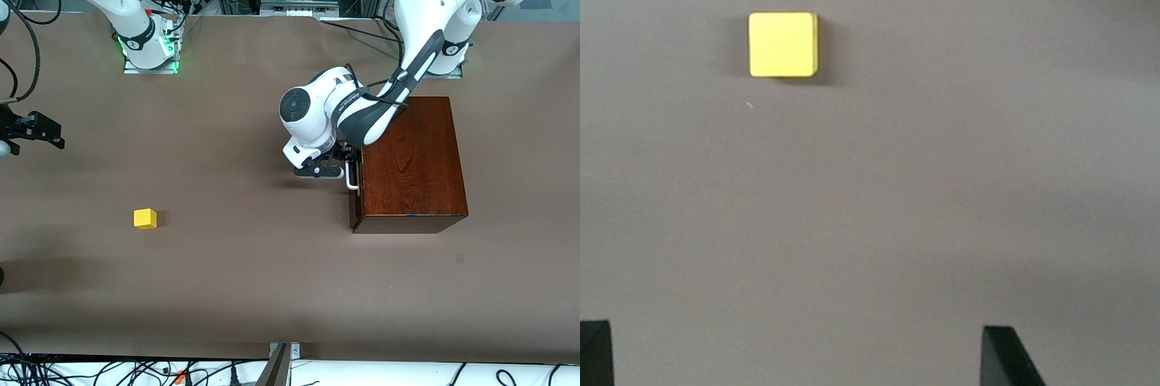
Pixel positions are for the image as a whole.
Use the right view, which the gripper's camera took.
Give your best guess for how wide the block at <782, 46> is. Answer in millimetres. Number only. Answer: 54
